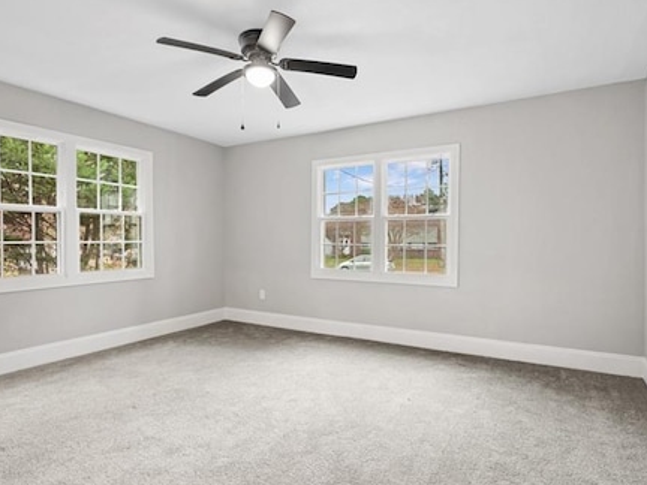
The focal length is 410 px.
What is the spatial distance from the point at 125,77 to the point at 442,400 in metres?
3.69

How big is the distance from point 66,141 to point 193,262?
6.80 ft

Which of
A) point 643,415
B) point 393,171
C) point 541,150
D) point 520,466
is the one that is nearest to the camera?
point 520,466

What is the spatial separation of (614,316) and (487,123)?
2147 mm

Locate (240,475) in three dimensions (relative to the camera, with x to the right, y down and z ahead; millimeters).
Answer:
(-416, 1174, 2053)

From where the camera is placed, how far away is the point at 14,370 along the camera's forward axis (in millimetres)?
3707

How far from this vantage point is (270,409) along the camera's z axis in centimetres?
288

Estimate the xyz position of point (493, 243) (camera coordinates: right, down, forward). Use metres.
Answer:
(1.72, 0.01, 4.14)

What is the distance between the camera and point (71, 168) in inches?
166

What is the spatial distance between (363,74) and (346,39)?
604 mm

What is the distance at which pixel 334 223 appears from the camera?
526cm

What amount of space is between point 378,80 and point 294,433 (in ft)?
9.35

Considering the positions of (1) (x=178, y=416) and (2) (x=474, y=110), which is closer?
(1) (x=178, y=416)

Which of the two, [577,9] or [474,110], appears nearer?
[577,9]

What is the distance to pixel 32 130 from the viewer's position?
3.90 m

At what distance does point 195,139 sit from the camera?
18.3 feet

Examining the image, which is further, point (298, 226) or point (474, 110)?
point (298, 226)

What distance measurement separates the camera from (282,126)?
4.98 meters

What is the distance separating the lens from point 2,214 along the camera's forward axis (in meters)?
3.78

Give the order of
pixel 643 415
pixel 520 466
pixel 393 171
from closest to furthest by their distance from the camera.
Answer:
pixel 520 466 → pixel 643 415 → pixel 393 171

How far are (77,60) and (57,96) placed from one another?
3.41 feet

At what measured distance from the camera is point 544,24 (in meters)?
2.64

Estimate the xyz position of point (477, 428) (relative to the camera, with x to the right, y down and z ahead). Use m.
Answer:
(0.97, 1.18, 2.56)
